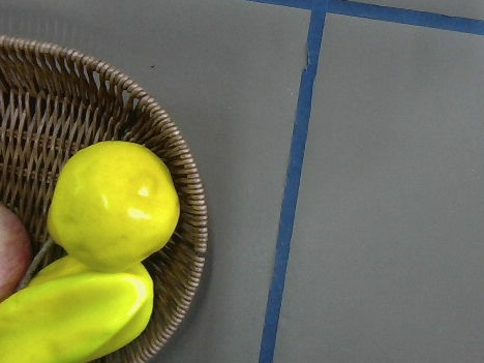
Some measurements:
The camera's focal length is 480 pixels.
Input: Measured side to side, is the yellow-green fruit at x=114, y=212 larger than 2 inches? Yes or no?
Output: yes
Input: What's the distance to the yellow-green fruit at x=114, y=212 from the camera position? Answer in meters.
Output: approximately 0.261 meters
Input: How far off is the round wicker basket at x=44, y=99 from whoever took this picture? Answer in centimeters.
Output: approximately 32.7 centimeters
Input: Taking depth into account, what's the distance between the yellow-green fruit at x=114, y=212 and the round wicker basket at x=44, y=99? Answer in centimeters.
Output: approximately 11.8 centimeters
